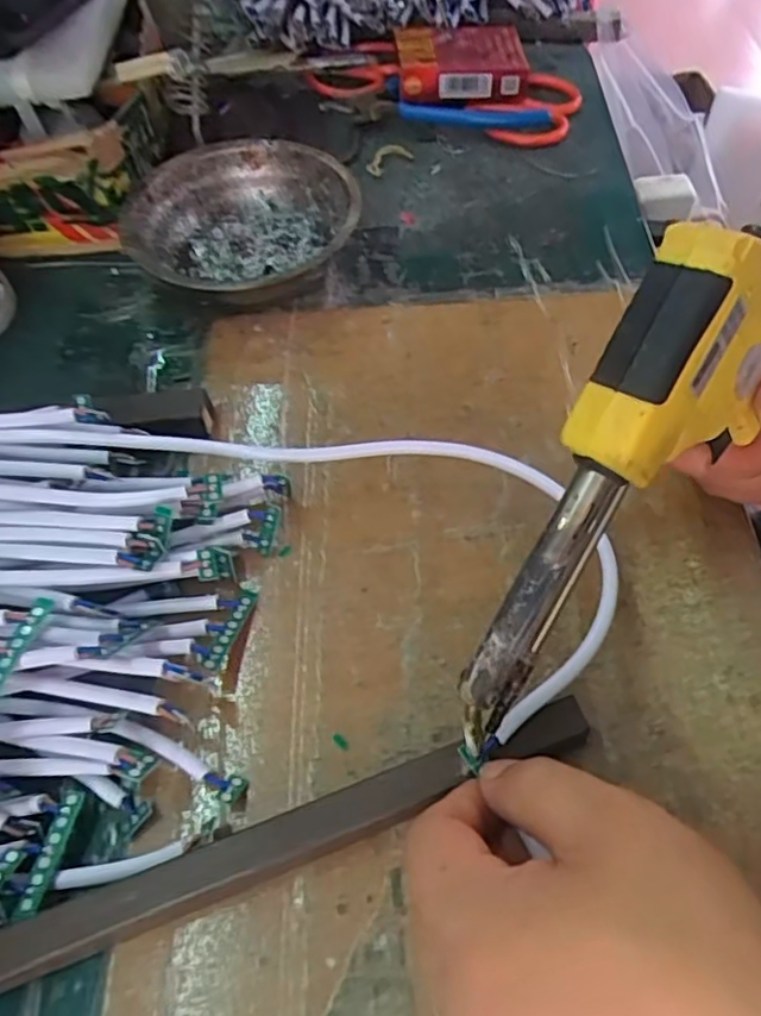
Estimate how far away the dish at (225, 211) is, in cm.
41.8
